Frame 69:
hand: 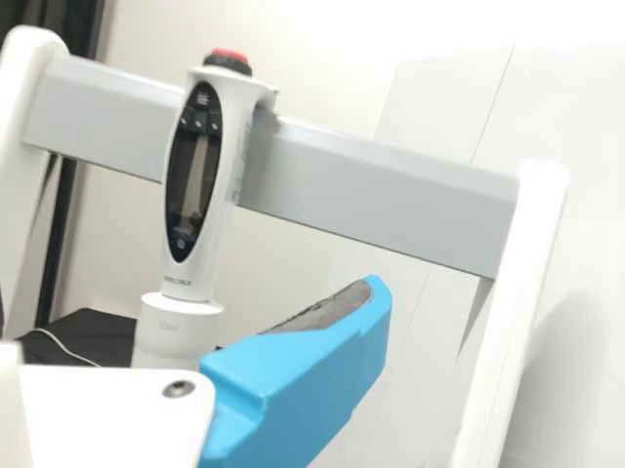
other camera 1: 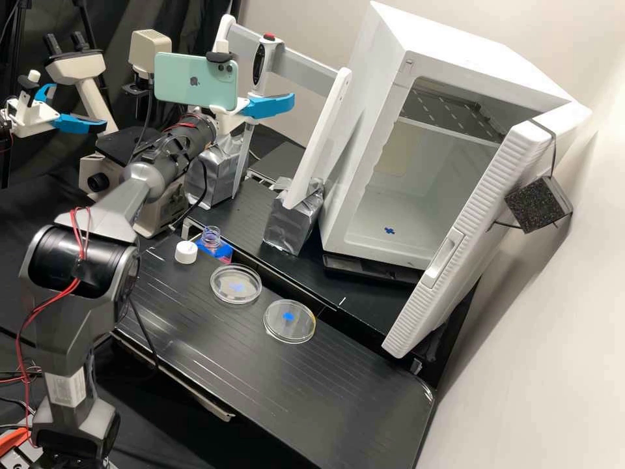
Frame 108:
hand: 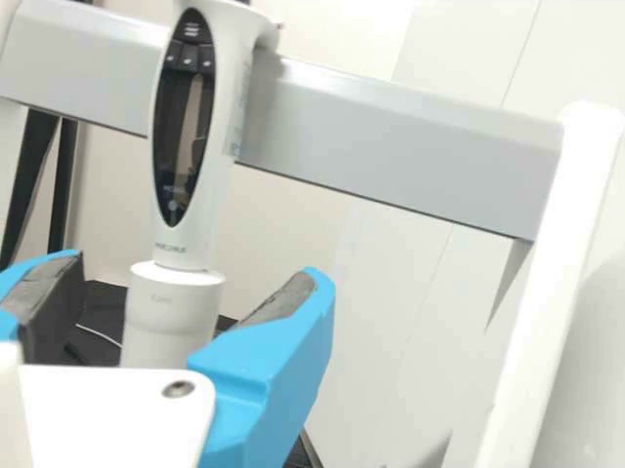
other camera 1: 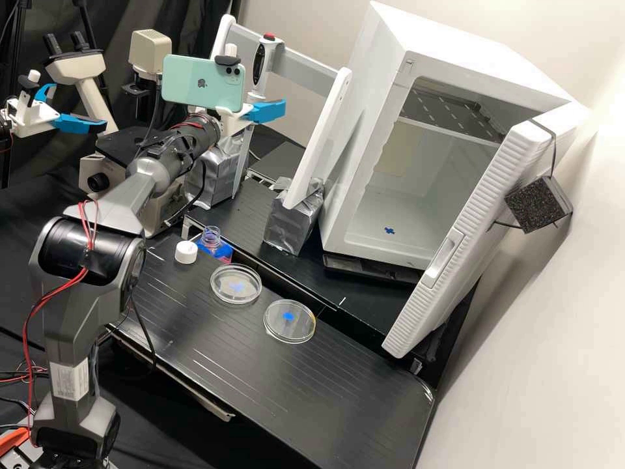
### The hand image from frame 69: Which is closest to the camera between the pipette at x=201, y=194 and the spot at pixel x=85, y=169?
pipette at x=201, y=194

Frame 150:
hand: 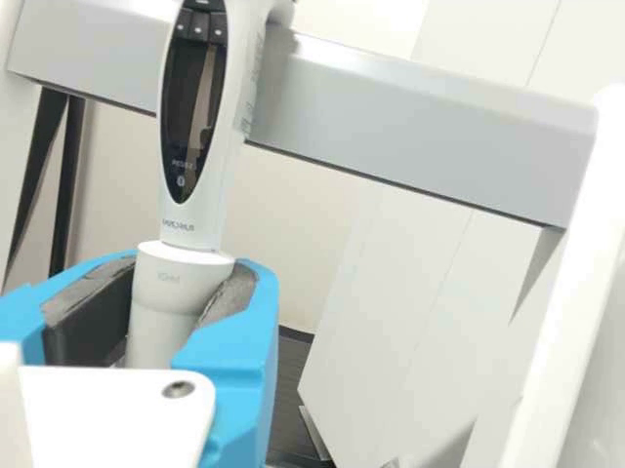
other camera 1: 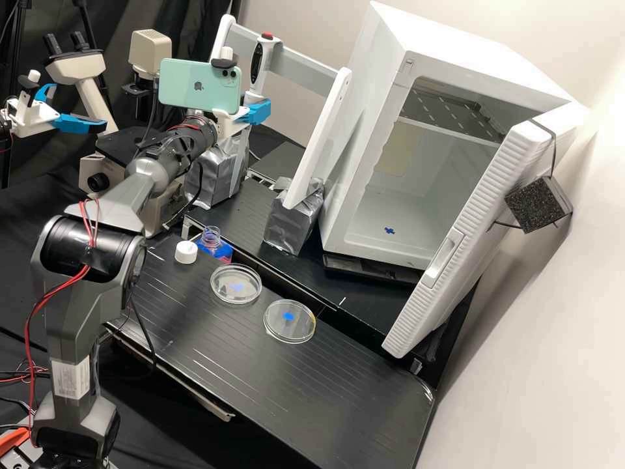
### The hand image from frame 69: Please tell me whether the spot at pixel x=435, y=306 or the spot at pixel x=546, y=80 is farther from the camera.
spot at pixel x=435, y=306

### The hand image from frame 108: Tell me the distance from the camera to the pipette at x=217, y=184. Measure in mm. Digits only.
168

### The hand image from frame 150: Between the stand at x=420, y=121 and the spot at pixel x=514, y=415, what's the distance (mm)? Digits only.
122

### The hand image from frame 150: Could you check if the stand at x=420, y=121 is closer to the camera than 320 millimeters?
yes

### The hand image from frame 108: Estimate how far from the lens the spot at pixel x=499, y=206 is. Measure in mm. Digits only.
178

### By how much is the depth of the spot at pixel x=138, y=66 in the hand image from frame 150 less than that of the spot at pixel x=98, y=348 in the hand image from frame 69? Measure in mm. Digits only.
748

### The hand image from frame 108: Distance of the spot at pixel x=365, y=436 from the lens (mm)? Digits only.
365

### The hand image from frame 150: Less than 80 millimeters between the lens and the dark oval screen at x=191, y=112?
no

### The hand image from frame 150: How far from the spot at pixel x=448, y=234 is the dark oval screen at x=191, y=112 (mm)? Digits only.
255

